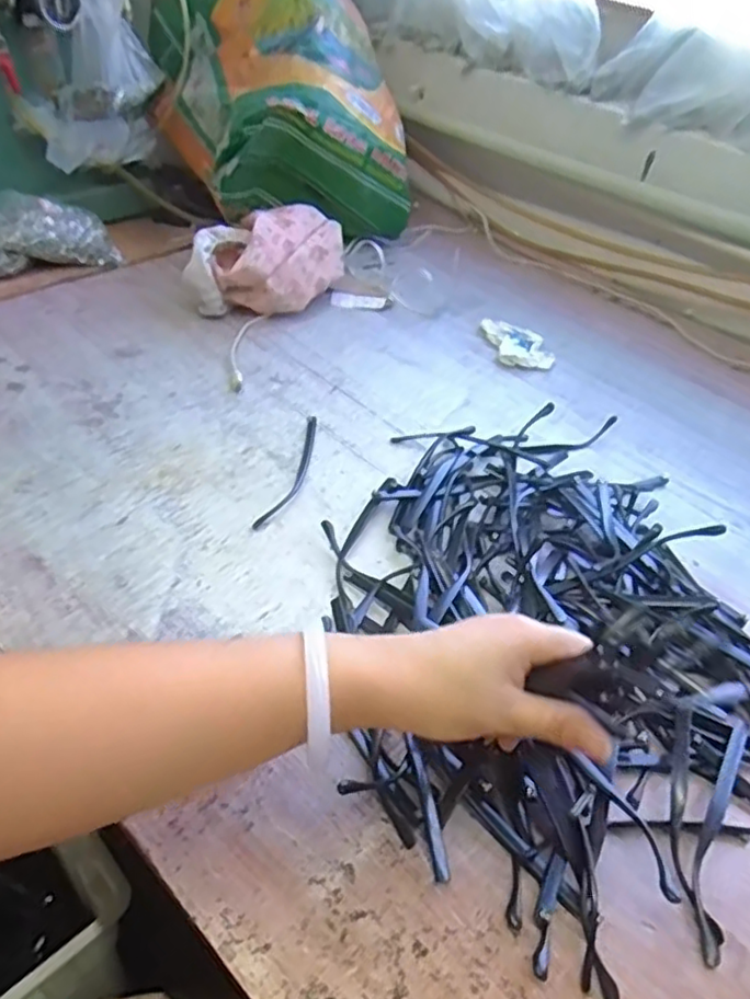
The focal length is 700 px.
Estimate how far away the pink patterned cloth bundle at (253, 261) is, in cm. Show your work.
Edges: (182, 280), (343, 249)
True span ≈ 17.6 cm
Apparent span = √((343 - 182)² + (280 - 249)²) = 164 px
Distance from the camera = focal length × true span / apparent span = 700 × 17.6 / 164 = 75.1 cm
